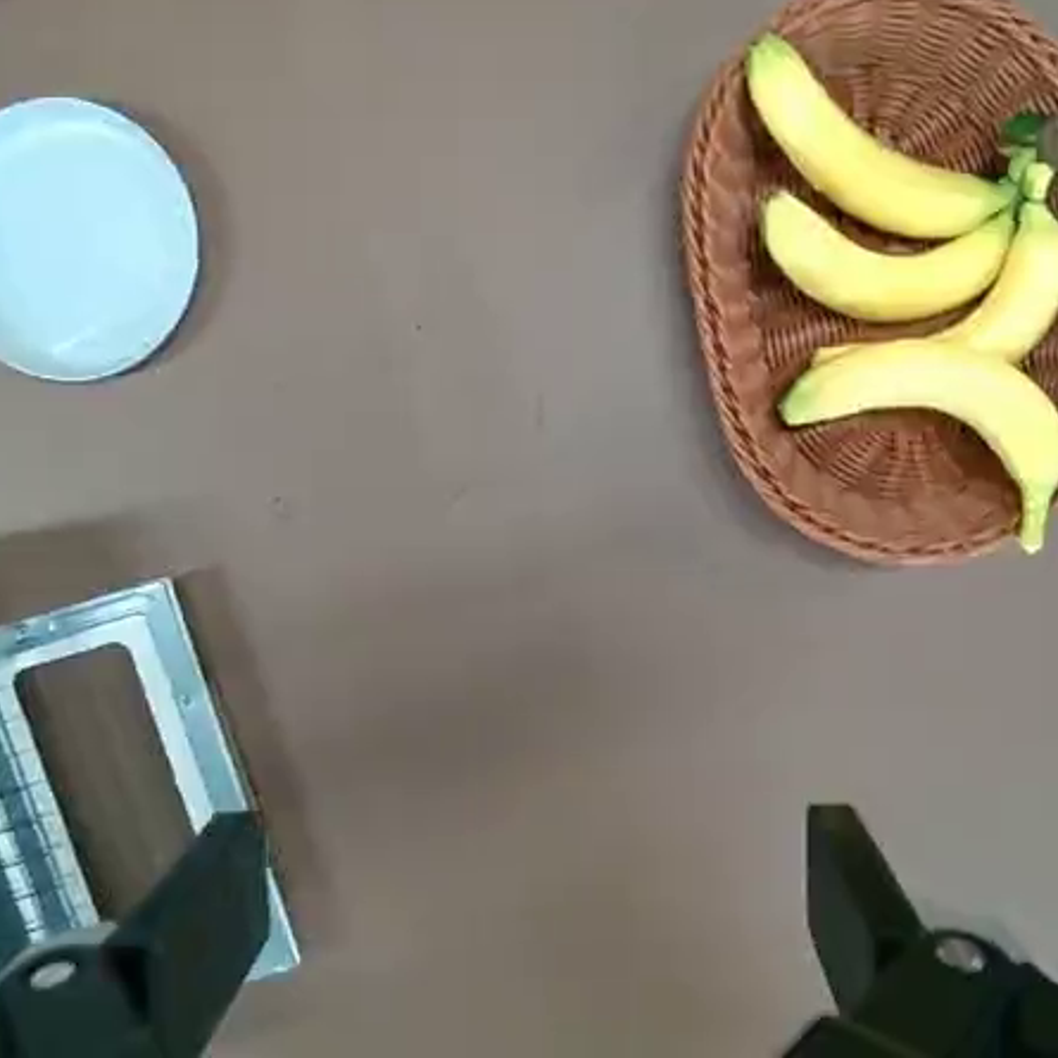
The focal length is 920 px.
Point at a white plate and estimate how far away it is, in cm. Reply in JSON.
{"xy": [63, 238], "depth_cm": 62.2}
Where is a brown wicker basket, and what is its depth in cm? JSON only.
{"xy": [899, 474], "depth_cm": 59.7}
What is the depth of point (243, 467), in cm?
63.9
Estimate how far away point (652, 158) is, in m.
0.601
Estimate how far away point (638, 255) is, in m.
0.608
